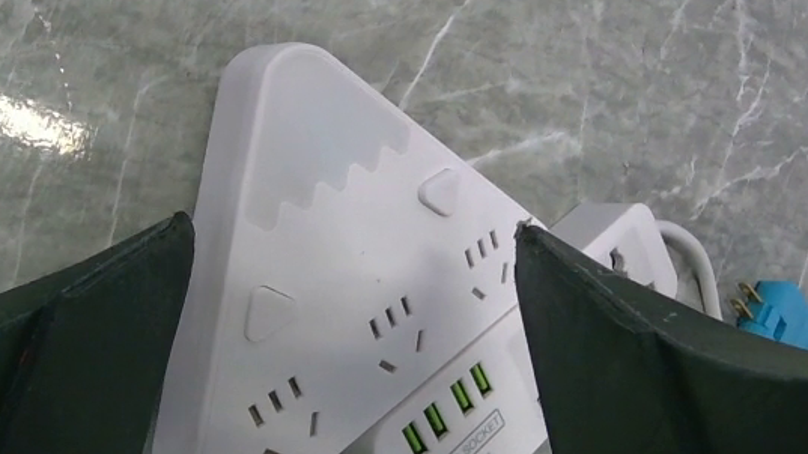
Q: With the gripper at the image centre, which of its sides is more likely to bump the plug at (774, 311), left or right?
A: right
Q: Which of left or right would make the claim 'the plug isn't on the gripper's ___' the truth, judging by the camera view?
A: left
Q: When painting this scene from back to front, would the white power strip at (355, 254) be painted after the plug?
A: yes
